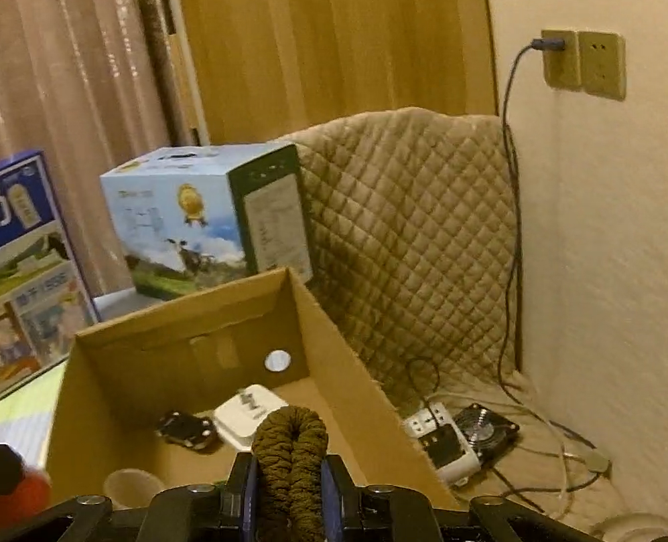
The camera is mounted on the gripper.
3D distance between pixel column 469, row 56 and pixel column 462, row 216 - 0.282 meters
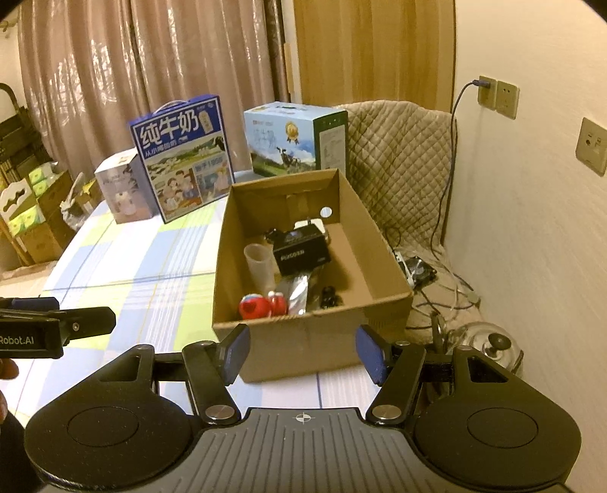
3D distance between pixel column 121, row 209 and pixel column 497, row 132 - 1.062 meters
